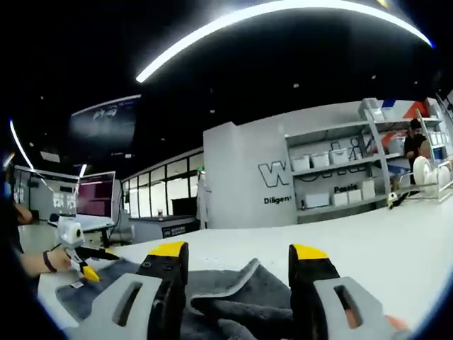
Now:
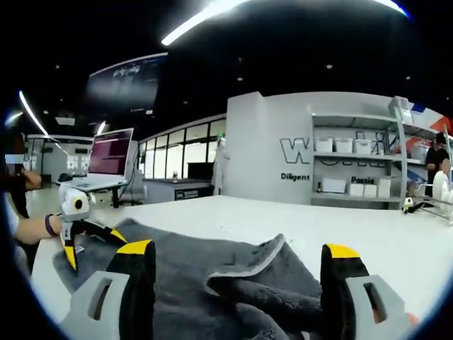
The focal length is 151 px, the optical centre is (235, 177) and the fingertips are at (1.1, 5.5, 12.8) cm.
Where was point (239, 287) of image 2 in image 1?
[218, 306]
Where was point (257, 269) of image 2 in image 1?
[234, 290]
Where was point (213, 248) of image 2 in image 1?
[198, 278]
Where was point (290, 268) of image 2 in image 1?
[268, 287]
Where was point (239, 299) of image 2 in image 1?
[220, 316]
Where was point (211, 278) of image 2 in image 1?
[192, 300]
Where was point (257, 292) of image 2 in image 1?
[232, 309]
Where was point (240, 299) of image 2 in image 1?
[220, 315]
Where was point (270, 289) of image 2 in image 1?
[243, 305]
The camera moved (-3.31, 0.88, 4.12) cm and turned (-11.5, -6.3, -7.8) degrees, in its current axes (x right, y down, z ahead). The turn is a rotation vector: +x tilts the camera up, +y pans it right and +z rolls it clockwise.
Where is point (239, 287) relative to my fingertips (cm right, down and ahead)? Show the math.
Same point in image 1: (218, 306)
Lens distortion: too large to triangulate
Estimated depth ≈ 14.4 cm
Right of the camera ≈ 0.5 cm
Down from the camera ≈ 13.2 cm
Offset = (right, down, depth) - fingertips = (0.5, 13.2, 14.4) - (1.1, 5.5, 12.8) = (-0.6, 7.7, 1.6) cm
Between the fingers? no
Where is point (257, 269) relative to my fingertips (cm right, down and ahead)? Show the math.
Same point in image 1: (234, 290)
Lens distortion: too large to triangulate
Estimated depth ≈ 18.0 cm
Right of the camera ≈ 3.2 cm
Down from the camera ≈ 12.9 cm
Offset = (right, down, depth) - fingertips = (3.2, 12.9, 18.0) - (1.1, 5.5, 12.8) = (2.1, 7.4, 5.2) cm
Between the fingers? no
